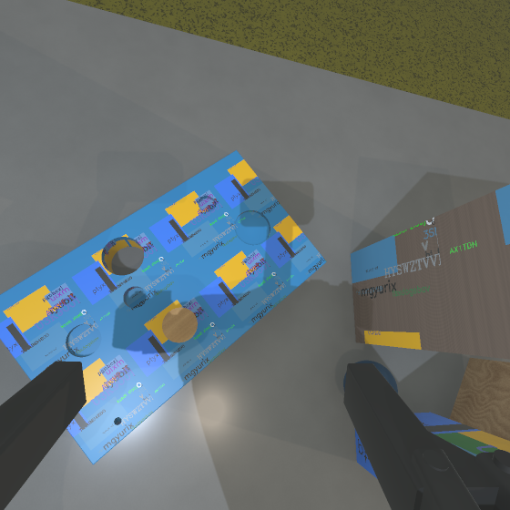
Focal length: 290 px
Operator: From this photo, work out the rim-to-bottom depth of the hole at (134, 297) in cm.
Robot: 1
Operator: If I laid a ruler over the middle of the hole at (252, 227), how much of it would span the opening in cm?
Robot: 3
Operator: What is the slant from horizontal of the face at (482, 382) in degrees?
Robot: 90
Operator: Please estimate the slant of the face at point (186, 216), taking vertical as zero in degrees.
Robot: 90
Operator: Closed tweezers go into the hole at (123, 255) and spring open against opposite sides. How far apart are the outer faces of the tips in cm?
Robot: 3
